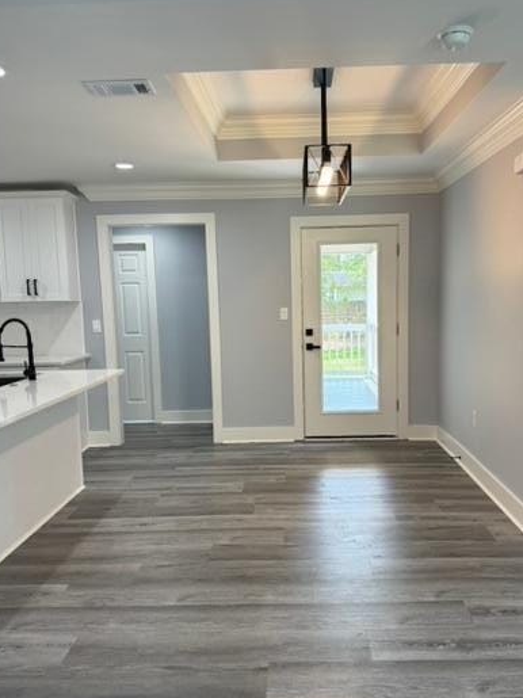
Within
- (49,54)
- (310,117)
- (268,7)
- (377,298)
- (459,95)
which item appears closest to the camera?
(268,7)

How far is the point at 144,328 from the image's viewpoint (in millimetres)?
6175

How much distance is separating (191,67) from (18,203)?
3105mm

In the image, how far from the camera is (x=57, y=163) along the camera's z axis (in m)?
4.11

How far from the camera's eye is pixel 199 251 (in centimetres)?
600

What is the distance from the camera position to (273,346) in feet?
16.6

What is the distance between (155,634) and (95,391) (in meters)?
3.35

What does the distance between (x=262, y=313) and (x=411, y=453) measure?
191 centimetres

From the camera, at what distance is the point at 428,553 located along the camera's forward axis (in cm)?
277

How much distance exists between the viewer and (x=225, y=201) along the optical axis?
495cm

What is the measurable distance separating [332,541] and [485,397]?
161cm

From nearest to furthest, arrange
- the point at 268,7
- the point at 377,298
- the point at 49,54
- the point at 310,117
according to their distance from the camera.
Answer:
the point at 268,7 → the point at 49,54 → the point at 310,117 → the point at 377,298

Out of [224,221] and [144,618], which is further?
[224,221]

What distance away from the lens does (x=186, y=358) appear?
6149 millimetres

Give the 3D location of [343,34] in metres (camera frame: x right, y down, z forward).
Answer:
(0.33, -1.26, 2.08)

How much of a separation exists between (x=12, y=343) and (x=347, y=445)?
11.1 feet

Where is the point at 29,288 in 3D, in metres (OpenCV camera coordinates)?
(-2.13, -0.56, 4.88)

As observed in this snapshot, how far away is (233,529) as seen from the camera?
126 inches

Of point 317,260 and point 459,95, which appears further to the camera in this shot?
point 317,260

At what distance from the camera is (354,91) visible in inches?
137

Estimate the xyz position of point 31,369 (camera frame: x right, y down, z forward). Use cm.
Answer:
(-154, 14, 354)

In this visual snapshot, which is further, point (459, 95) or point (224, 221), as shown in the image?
point (224, 221)

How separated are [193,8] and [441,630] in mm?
2610
